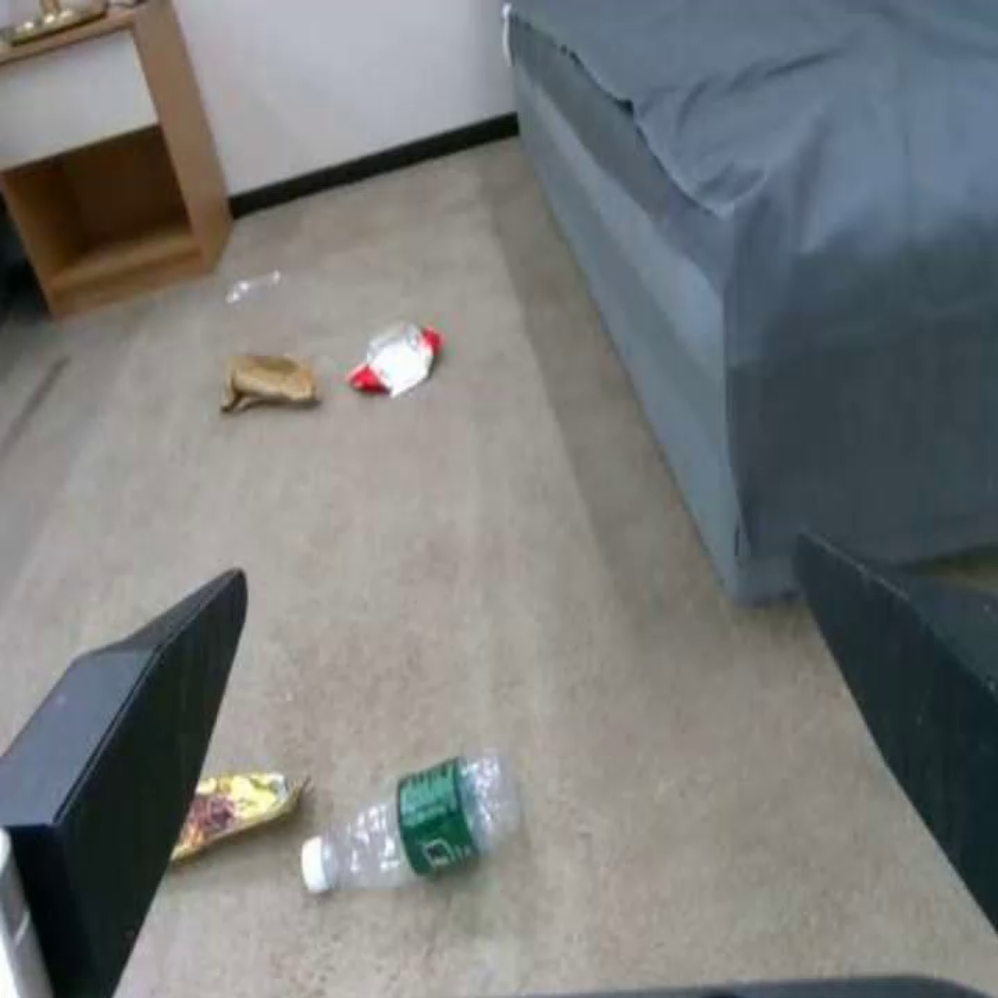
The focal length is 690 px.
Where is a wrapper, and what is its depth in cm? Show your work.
Position in the image: (228, 809)
Edges: (218, 775), (243, 833)
Apparent size = √((243 - 218)² + (833 - 775)²) = 63 px
Physical size ≈ 5.8 cm
Depth = focal length × physical size / apparent size = 690 × 5.8 / 63 = 63.5 cm
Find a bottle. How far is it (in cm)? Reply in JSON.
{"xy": [416, 822], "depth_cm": 52.6}
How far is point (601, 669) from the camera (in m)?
0.67
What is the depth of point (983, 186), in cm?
47.1
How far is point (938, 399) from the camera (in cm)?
50.5
